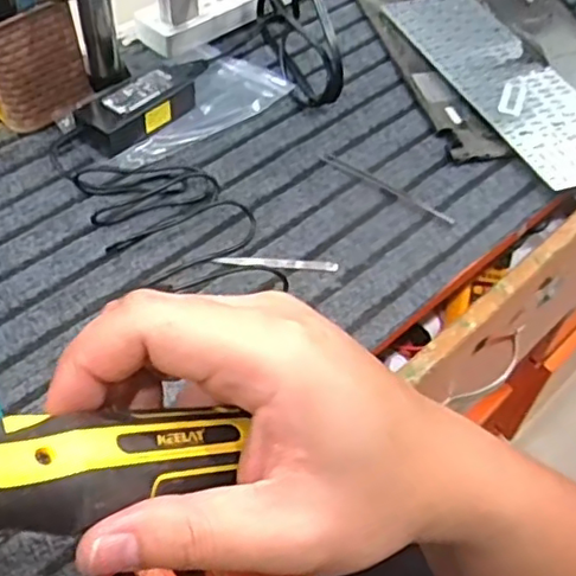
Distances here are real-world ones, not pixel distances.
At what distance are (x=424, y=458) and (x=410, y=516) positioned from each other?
0.02m

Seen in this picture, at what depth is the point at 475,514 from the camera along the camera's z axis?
25.3cm

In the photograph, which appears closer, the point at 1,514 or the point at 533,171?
the point at 1,514

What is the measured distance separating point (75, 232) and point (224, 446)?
0.37 m

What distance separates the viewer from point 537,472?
28.2 cm

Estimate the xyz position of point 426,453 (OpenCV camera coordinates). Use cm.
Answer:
(4.6, 5.5, 24.0)

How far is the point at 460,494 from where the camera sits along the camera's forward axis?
0.812 feet

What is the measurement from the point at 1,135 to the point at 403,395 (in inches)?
20.93

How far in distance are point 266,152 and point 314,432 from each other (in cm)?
46.4

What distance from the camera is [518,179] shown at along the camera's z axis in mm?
635

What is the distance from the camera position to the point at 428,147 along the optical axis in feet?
2.16

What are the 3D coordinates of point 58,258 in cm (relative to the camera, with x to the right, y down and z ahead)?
(-17.9, -2.2, 54.9)

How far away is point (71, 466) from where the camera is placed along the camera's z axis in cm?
20.2

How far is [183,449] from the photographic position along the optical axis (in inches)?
9.06

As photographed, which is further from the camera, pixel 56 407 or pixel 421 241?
pixel 421 241

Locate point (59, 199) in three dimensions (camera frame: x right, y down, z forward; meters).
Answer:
(-0.191, -0.074, 0.592)

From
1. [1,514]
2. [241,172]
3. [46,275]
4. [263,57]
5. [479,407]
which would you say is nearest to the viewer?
[1,514]

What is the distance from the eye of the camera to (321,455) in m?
0.22

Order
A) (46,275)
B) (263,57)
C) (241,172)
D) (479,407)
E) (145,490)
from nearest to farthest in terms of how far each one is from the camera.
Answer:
(145,490), (46,275), (241,172), (263,57), (479,407)

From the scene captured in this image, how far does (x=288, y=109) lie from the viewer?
68.7 centimetres

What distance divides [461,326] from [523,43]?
0.37 m
